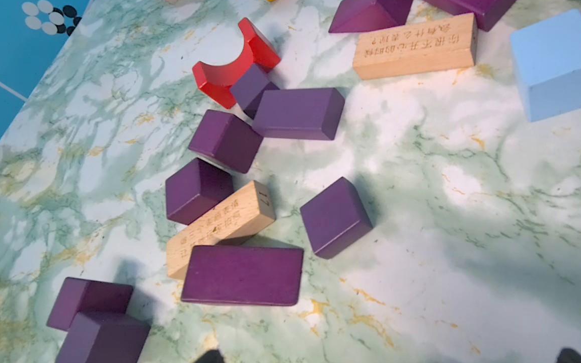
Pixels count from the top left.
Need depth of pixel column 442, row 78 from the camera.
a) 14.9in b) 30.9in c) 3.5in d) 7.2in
d

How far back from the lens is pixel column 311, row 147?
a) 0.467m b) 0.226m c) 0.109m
b

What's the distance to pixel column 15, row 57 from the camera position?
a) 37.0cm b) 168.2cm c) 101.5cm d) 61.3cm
d

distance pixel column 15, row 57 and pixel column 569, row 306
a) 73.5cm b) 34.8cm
a

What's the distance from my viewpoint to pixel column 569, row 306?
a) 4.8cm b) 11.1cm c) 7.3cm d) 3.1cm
b

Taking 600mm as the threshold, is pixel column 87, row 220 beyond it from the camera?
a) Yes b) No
b

